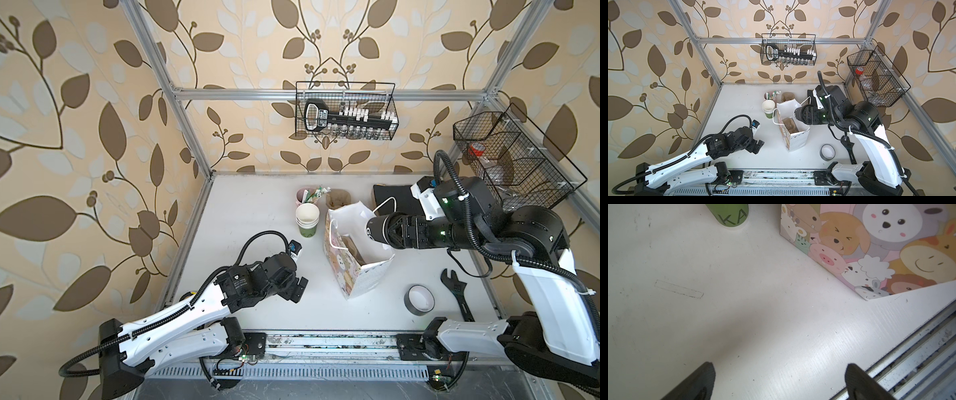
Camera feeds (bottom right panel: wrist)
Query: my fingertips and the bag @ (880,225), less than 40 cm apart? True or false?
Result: true
